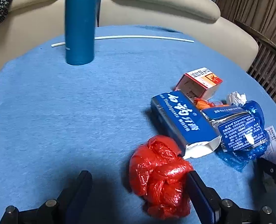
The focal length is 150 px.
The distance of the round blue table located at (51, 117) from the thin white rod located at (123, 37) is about 0.386 m.
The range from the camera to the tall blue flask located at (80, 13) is 0.211 m.
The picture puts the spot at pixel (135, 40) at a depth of 0.469 m.
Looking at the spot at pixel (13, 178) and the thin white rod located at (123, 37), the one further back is the thin white rod located at (123, 37).
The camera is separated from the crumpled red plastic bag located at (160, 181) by 0.107 m.
